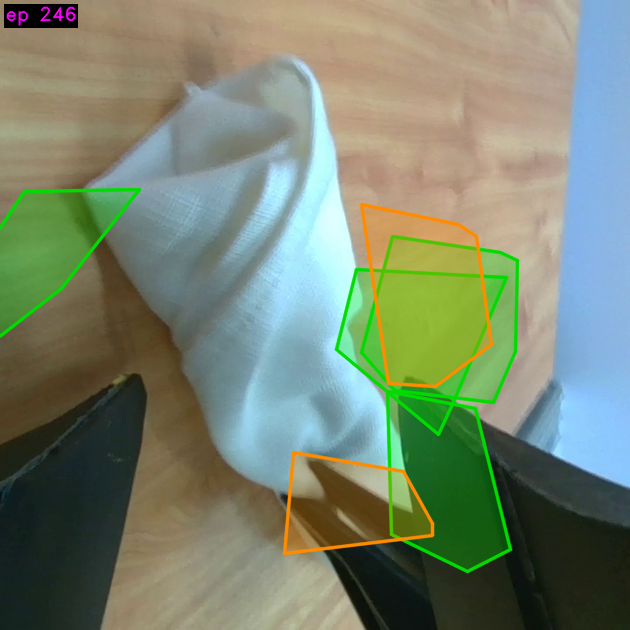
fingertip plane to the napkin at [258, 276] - 2 centimetres
